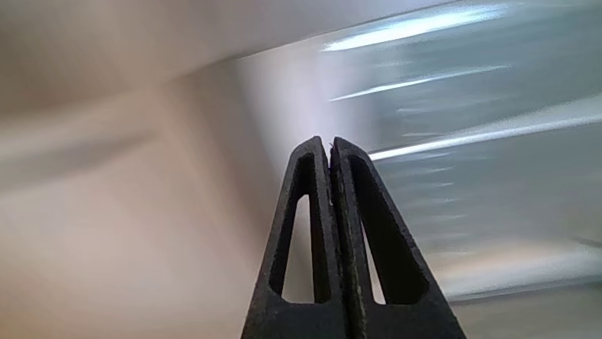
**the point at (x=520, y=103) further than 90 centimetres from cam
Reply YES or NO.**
NO

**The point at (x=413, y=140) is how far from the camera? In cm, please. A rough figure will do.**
45 centimetres

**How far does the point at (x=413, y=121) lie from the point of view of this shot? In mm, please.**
434 millimetres

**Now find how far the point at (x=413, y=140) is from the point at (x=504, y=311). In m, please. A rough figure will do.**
0.21 metres

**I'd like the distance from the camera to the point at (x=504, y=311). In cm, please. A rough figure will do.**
51 centimetres

